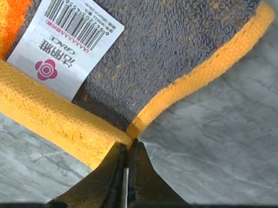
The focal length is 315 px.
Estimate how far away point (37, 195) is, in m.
0.226
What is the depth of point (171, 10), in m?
0.108
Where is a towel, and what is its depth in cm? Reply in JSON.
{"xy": [143, 16], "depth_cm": 11.2}
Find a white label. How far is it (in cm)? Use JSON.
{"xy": [63, 39], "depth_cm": 12.6}
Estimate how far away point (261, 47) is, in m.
0.113
